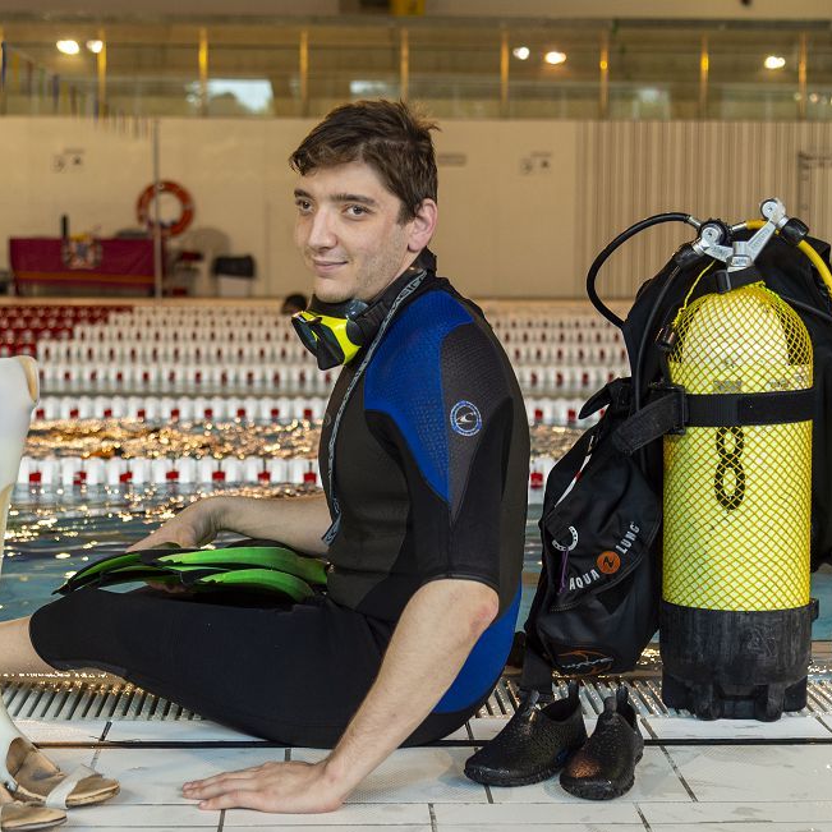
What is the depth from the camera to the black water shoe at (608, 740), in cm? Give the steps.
Opposite edges: (626, 687), (564, 791)
True size across the line of sight ≈ 20.6 cm
Apparent size = √((626 − 564)² + (791 − 687)²) = 121 px
Focal length ≈ 1530 px
Depth = focal length × true size ÷ apparent size = 1530 × 20.6 ÷ 121 = 260.5 cm
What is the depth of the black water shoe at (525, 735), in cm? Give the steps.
Opposite edges: (576, 684), (487, 786)
True size across the line of sight ≈ 23.9 cm
Apparent size = √((576 − 487)² + (786 − 684)²) = 135 px
Depth = focal length × true size ÷ apparent size = 1530 × 23.9 ÷ 135 = 270.9 cm
